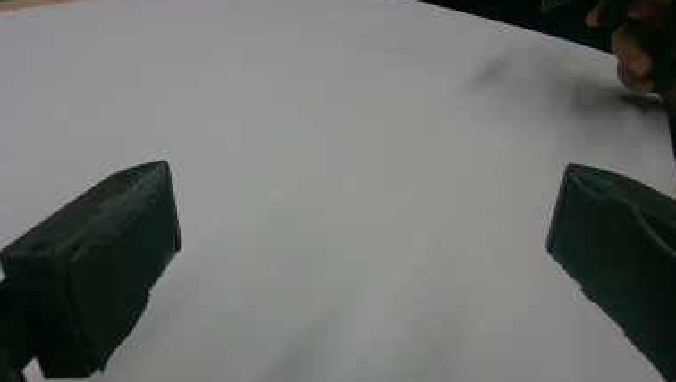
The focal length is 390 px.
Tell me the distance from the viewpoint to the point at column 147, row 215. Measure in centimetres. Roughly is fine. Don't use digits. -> eight centimetres
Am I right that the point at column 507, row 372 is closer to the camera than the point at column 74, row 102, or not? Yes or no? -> yes
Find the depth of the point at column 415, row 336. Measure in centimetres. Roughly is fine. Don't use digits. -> fourteen centimetres
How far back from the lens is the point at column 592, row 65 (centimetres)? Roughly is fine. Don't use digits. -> forty-one centimetres
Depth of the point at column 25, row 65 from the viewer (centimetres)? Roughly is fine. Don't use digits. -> twenty-six centimetres
